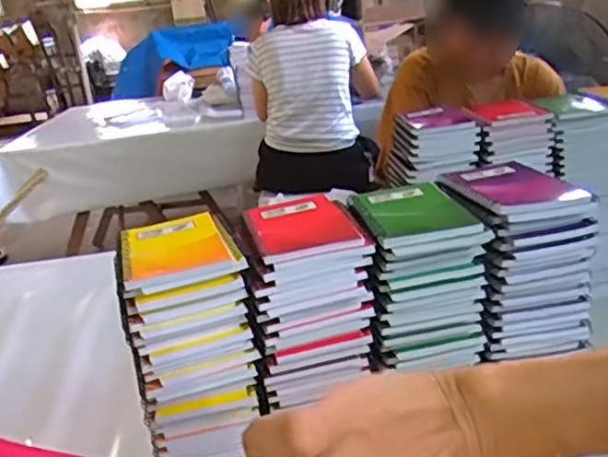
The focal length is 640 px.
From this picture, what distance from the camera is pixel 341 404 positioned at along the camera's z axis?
23.9 cm

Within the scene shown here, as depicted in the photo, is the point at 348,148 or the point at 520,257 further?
the point at 348,148

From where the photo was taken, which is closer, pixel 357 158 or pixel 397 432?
pixel 397 432

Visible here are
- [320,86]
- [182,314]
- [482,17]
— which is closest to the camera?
[182,314]

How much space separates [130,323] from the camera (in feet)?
1.594

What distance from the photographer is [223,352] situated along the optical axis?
0.514 metres

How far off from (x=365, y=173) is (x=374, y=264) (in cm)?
199.2

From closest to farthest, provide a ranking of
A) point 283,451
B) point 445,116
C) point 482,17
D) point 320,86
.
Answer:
point 283,451 → point 445,116 → point 482,17 → point 320,86

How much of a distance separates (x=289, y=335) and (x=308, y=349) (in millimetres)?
21

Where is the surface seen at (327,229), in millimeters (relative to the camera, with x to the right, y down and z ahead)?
(19, 1, 531)

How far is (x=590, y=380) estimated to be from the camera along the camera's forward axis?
0.273 meters

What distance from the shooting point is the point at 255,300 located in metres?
0.499

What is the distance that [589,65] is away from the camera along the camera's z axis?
2293mm

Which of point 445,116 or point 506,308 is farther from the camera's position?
point 445,116

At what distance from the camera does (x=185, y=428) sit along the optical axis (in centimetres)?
53.1

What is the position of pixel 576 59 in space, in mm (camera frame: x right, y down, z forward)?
(992, -616, 2343)

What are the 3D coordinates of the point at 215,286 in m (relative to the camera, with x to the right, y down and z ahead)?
(-0.068, 0.044, 0.495)

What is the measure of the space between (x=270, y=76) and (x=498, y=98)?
109.8 centimetres

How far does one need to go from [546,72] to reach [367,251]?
119.2 cm

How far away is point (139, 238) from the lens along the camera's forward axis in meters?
0.568

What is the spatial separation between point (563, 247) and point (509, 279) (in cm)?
5.1

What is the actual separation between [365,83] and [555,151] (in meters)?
1.932

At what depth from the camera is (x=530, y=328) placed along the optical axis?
563 mm
